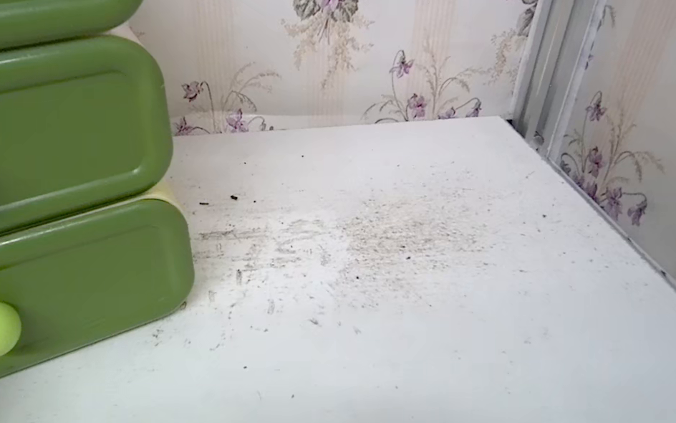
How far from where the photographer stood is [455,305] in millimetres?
299

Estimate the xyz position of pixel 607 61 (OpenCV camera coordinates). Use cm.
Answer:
(23.1, -12.3, 46.4)

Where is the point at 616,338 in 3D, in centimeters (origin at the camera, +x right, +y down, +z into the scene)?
(15.0, 6.5, 28.9)

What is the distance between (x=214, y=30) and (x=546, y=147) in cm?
35.6

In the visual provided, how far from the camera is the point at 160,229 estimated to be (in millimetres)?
239

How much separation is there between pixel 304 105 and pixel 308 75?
0.03 m

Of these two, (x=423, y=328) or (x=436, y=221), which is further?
(x=436, y=221)

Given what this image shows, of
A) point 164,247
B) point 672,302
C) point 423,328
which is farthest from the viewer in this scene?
point 672,302

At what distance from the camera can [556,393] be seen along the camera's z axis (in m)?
0.26

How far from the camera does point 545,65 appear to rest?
1.720 ft

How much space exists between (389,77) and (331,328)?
308 millimetres

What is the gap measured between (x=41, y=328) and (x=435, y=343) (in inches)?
8.25

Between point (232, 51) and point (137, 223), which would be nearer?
point (137, 223)

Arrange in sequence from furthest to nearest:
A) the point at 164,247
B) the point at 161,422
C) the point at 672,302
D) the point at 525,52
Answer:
the point at 525,52 → the point at 672,302 → the point at 164,247 → the point at 161,422

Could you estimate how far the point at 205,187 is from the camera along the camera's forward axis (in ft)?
1.25

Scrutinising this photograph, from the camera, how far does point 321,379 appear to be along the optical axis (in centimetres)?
24.9

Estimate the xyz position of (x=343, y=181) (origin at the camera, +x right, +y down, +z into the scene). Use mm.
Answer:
(2, -23, 399)

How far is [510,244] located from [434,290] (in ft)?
0.24

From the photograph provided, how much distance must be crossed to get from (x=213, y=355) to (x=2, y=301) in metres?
0.11

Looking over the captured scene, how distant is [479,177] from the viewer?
0.41 meters

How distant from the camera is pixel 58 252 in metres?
0.21

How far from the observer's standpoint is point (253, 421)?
0.743 feet

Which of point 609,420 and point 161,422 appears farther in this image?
point 609,420
